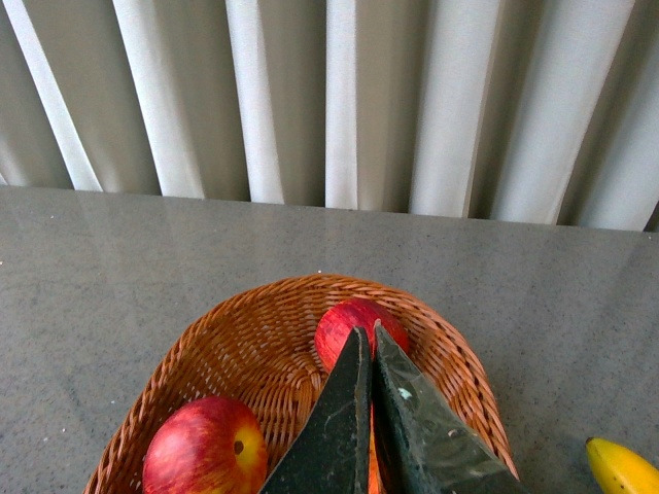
### How far off is the surface at column 591, row 90 from whoever took this picture? In inches, please. Reply in plain English.
The surface at column 591, row 90 is at a depth of 18.9 inches.

### Give an estimate of the distance between the surface at column 231, row 471 and the surface at column 581, row 438. In inches, please. Reply in plain English.
The distance from the surface at column 231, row 471 to the surface at column 581, row 438 is 10.7 inches.

### the surface at column 620, row 20 vs the surface at column 581, row 438, which is further away
Reply in plain English.
Measured from the camera, the farther of the surface at column 620, row 20 and the surface at column 581, row 438 is the surface at column 620, row 20.

### Say the depth of the surface at column 29, row 323. In inches, please. Reply in plain English.
Seen from the camera, the surface at column 29, row 323 lies at a depth of 16.8 inches.

### How far from the camera would you say the surface at column 445, row 162 is? In inches, please. Reply in plain English.
The distance from the camera to the surface at column 445, row 162 is 22.3 inches.

### For this image, determine the depth of the surface at column 231, row 471. In inches, please. Reply in plain English.
The distance between the camera and the surface at column 231, row 471 comes out to 8.7 inches.

